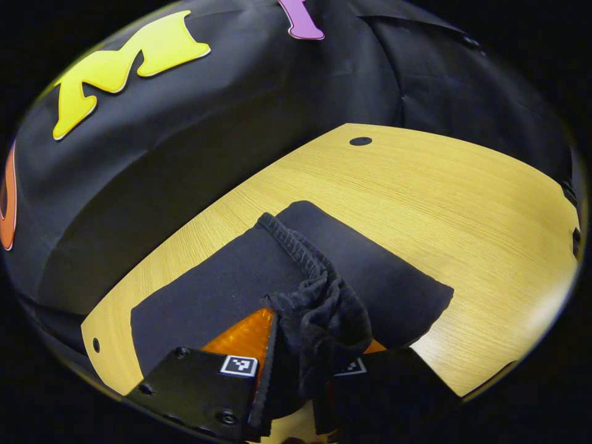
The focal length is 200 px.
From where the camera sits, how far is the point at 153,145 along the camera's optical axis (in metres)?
0.267

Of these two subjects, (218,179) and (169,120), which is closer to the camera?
(169,120)

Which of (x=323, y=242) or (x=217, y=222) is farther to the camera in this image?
(x=217, y=222)

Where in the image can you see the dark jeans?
(251, 277)

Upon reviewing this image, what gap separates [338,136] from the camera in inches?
18.61

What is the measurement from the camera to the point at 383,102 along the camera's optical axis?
0.580 metres

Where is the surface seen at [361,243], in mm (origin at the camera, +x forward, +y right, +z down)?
(202, 70, 26)

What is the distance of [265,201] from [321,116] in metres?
0.348

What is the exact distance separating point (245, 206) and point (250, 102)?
0.255 metres

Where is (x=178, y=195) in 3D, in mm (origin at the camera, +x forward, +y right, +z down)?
(357, -245, -65)

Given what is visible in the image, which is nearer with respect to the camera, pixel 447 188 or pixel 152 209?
pixel 447 188

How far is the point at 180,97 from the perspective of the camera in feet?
0.802

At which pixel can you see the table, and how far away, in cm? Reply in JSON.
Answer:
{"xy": [461, 209], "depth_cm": 19.4}

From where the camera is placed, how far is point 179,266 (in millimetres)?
301

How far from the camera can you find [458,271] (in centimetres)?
14.8

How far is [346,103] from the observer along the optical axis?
497 mm

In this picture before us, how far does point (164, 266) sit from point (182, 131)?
0.295 metres

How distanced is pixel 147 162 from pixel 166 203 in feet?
0.352

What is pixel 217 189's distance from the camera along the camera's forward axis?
0.417 meters
